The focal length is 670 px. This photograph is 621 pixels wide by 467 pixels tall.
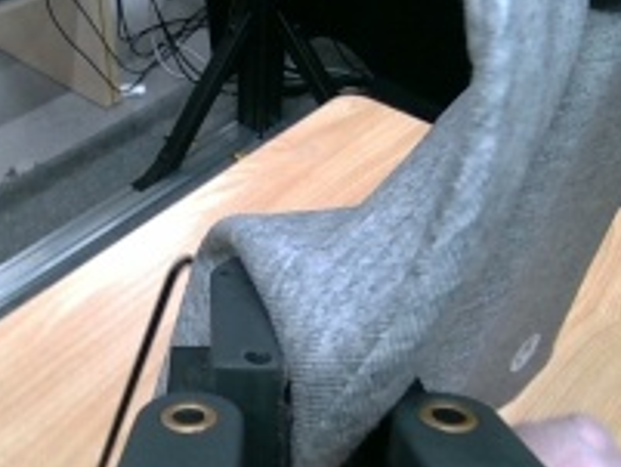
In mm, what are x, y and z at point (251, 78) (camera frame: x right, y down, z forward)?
(-135, -342, 1510)

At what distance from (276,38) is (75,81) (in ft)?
1.799

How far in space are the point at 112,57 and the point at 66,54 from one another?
0.450 feet

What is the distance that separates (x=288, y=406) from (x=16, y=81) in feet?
5.987

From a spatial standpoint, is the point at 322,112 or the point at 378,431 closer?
the point at 378,431

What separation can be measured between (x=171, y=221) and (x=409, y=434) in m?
0.422

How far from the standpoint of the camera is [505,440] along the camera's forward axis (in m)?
0.071

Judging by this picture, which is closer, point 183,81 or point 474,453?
point 474,453

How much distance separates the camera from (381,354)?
0.270 ft

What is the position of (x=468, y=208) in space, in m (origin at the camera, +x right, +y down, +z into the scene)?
(0.019, -0.003, 0.087)

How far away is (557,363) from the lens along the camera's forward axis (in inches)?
16.35

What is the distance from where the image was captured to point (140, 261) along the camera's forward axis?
44.7 cm

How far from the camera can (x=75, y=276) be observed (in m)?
0.431

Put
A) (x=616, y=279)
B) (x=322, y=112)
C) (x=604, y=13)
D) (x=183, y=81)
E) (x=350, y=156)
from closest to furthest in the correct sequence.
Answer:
(x=604, y=13) → (x=616, y=279) → (x=350, y=156) → (x=322, y=112) → (x=183, y=81)

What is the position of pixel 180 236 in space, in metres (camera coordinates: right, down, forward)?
(-0.093, 0.002, 0.469)

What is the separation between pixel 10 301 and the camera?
1.156 m

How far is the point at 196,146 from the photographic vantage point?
1564 mm

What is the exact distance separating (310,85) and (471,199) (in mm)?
1441

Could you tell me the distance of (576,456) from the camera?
0.540 feet

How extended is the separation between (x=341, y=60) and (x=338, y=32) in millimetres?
87

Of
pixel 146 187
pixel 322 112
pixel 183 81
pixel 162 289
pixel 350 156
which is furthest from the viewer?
pixel 183 81

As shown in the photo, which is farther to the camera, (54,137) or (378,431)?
(54,137)

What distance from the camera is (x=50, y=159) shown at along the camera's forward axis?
4.800ft
